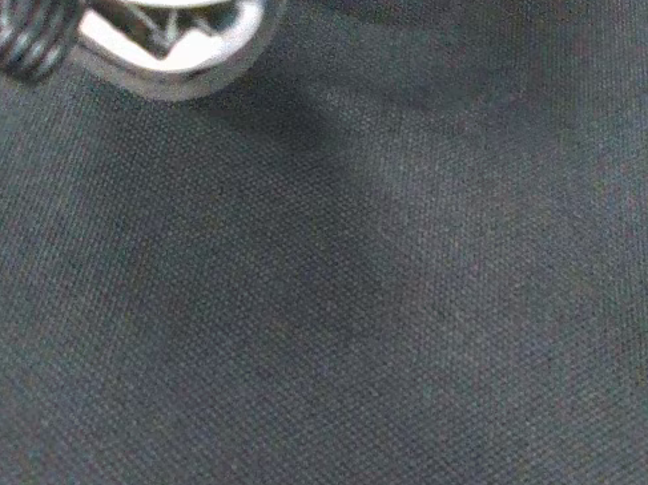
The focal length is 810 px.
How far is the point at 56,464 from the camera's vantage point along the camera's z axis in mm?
93

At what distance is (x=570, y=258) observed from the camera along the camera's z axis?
0.371 feet

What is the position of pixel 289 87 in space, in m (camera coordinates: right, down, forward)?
(-0.005, -0.023, 0.123)

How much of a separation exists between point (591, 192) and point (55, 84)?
0.079m

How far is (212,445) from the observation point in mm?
96

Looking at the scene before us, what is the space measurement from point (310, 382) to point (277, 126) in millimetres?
39

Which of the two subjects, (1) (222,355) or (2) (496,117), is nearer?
(1) (222,355)

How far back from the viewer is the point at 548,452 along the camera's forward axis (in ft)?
0.325

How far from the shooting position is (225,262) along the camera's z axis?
0.353 ft

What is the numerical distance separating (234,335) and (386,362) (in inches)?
0.77

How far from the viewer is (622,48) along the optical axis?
5.26 inches

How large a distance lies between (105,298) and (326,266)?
0.029m

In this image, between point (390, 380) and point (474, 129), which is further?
point (474, 129)

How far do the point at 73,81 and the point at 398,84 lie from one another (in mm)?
48

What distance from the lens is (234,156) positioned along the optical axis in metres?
0.116

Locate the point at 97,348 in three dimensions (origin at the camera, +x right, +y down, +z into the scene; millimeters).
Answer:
(-28, 13, 100)

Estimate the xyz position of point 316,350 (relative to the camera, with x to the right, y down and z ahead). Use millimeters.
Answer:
(-1, 14, 103)

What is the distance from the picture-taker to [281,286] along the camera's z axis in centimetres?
10.7

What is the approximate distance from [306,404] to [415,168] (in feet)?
0.129

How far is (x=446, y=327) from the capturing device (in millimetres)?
106
